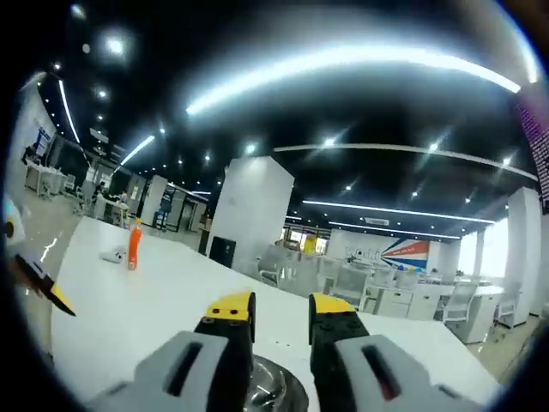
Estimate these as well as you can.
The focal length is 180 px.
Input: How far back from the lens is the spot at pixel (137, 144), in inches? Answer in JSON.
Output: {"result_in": 160.4}
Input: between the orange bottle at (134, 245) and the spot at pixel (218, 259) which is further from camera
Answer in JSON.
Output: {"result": "spot at pixel (218, 259)"}
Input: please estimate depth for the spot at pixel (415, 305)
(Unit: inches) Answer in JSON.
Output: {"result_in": 60.8}
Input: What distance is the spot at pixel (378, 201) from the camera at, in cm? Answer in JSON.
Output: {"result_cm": 449.5}
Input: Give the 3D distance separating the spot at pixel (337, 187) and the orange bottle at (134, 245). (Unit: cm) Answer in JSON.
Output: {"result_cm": 447.0}
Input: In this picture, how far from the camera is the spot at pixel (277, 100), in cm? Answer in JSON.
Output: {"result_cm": 233.0}
